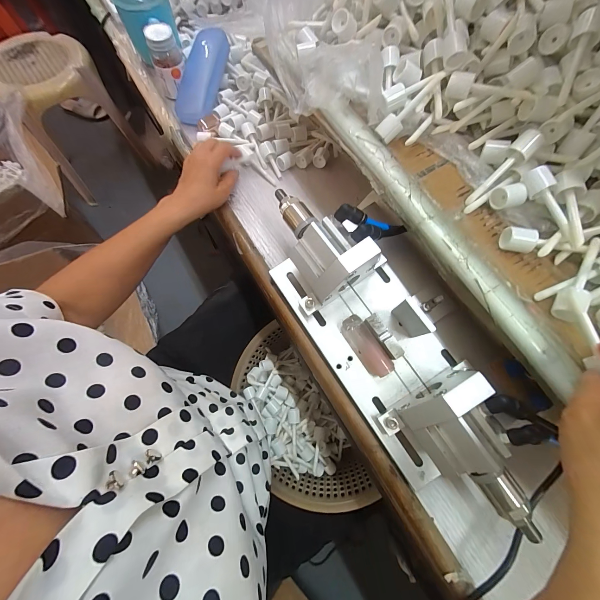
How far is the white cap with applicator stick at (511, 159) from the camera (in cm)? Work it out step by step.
Edge pixels: (465, 204), (540, 132)
True size ≈ 9.8 cm
Size in pixels = √((540 - 465)² + (204 - 132)²) = 104 px
Focal length ≈ 280 px
Distance from the camera = focal length × true size / size in pixels = 280 × 9.8 / 104 = 26.4 cm
